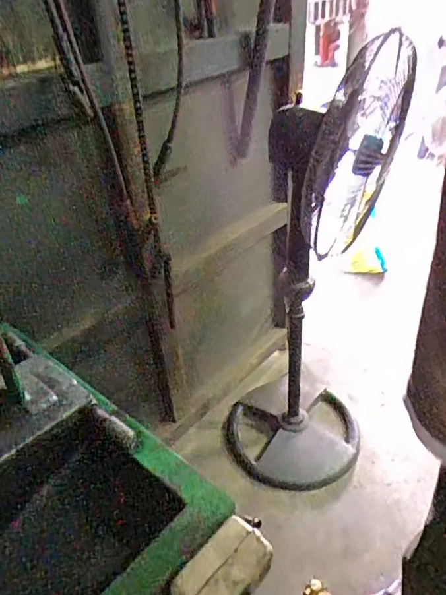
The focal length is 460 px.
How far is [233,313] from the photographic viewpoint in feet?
5.273

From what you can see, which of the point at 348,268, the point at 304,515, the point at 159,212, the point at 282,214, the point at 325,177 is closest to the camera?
the point at 325,177

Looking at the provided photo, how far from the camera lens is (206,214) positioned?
1.168 meters

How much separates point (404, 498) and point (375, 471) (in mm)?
104

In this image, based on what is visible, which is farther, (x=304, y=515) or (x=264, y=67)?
(x=304, y=515)

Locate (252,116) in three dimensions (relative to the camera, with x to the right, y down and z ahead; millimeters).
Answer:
(69, -426, 1094)

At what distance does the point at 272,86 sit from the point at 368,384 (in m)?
1.106

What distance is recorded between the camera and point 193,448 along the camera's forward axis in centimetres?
150.9

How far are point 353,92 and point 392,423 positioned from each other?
3.654ft

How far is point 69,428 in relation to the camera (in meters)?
0.580

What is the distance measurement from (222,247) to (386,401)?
2.657 feet

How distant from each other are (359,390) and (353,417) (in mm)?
134

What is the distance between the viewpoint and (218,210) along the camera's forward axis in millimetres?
1186

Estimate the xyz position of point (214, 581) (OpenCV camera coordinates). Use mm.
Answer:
(-8, 279, 456)

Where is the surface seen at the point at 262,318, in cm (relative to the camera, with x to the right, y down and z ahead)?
(15.1, 8.1, 175.8)

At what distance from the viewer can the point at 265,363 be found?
1.805 m

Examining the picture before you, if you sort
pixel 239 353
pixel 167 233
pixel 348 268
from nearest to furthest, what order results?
pixel 167 233 < pixel 239 353 < pixel 348 268

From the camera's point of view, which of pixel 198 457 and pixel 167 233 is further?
pixel 198 457

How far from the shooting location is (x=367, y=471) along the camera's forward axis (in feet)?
4.646

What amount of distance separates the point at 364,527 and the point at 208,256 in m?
0.878

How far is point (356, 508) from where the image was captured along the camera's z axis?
1341 mm

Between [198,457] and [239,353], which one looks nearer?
[198,457]

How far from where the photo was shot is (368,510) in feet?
4.384
